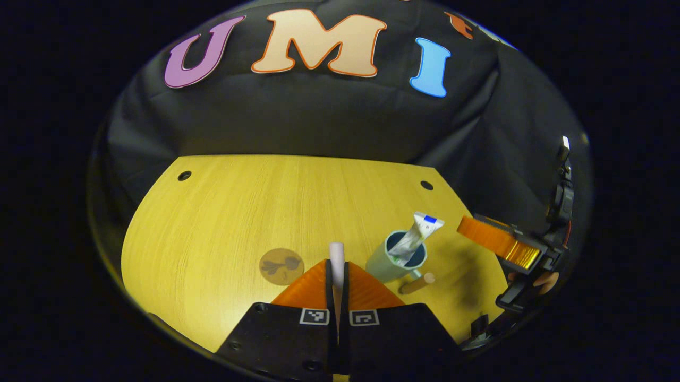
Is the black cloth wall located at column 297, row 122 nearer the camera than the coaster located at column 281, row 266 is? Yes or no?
No
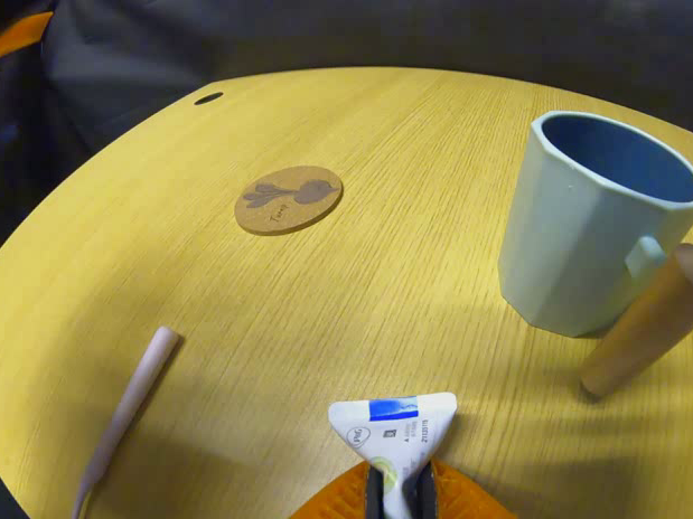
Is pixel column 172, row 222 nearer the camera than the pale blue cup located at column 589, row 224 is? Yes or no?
No
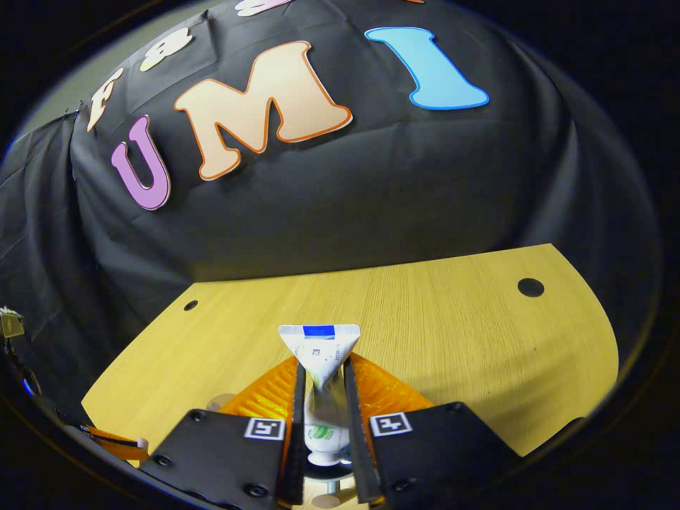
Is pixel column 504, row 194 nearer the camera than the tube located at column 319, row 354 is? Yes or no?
No
